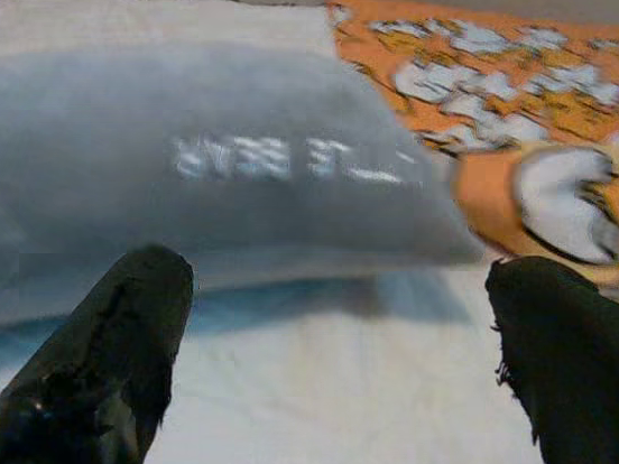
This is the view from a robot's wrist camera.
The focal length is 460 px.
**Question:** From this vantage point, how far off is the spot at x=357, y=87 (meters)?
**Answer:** 0.325 meters

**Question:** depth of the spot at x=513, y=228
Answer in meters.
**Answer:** 0.380 meters

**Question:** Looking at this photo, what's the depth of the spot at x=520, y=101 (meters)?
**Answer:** 0.673 meters

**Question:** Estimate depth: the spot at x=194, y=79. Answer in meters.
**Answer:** 0.279 meters

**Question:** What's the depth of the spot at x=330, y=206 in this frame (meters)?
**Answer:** 0.271 meters

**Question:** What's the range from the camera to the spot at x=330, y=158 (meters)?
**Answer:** 0.271 meters

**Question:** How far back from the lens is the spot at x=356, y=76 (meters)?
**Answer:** 0.344 meters

